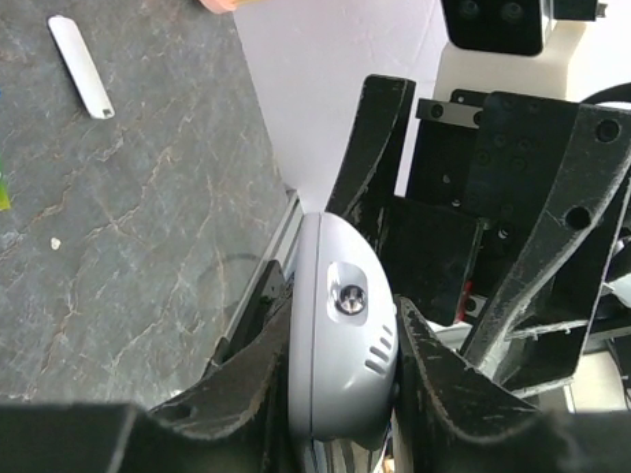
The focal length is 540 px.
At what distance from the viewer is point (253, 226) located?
598 mm

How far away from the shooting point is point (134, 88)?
399mm

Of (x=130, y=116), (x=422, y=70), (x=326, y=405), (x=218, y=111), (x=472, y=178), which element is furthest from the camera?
(x=422, y=70)

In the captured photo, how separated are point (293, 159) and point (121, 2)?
0.397 metres

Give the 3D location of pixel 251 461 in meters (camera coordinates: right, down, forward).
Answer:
(-0.008, 0.027, 0.065)

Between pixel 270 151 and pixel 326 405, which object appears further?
pixel 270 151

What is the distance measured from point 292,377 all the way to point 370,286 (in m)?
0.021

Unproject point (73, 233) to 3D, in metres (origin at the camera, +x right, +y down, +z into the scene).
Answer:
(-0.132, -0.002, 0.303)

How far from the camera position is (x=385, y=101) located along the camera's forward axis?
0.222 metres

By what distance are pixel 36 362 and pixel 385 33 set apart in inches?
22.82

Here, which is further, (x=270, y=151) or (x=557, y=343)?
(x=270, y=151)

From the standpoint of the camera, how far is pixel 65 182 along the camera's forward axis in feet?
0.997

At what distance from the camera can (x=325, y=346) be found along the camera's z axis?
0.300 ft

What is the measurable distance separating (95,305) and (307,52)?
0.499 metres

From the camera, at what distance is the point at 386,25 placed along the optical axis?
0.684 m

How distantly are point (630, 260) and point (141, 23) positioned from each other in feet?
1.285

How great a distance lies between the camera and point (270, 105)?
741mm

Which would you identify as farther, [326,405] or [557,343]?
[557,343]

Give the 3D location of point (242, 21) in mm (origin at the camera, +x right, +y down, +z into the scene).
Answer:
(-92, -275, 693)

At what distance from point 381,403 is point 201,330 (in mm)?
355

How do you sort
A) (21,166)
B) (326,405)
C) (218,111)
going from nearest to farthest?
(326,405), (21,166), (218,111)

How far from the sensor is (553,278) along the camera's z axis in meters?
0.195

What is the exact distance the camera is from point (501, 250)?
8.54 inches
